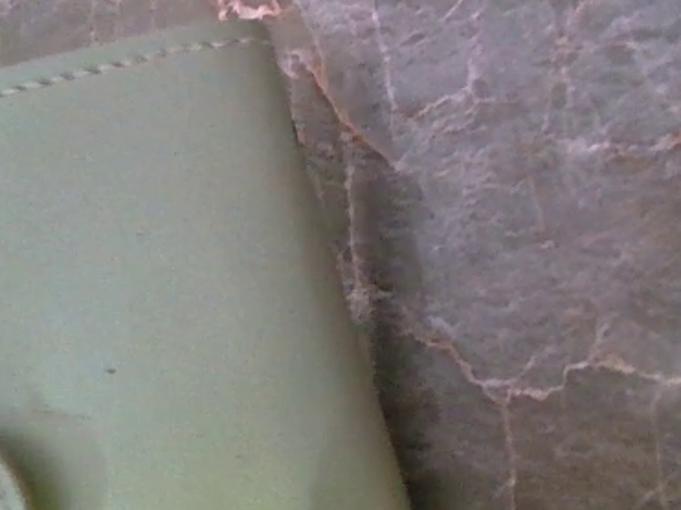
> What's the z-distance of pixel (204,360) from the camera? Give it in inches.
3.6 in.
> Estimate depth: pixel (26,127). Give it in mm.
93 mm.
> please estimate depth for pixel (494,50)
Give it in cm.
9.0 cm.
